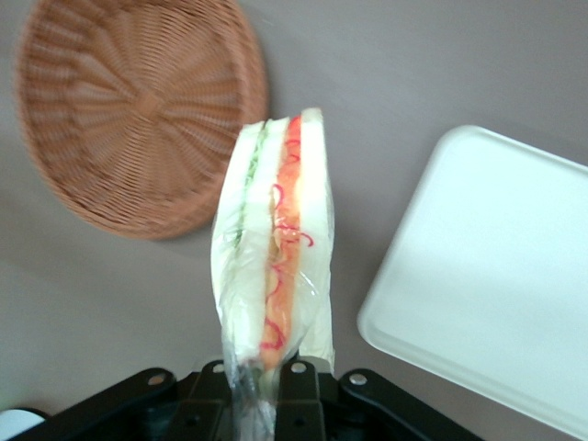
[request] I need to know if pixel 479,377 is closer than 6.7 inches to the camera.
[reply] no
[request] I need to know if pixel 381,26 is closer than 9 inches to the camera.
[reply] no
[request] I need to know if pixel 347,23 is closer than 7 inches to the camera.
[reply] no
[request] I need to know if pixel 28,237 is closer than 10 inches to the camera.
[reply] no
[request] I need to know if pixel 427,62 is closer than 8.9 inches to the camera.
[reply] no
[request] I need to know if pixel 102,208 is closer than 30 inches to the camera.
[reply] yes
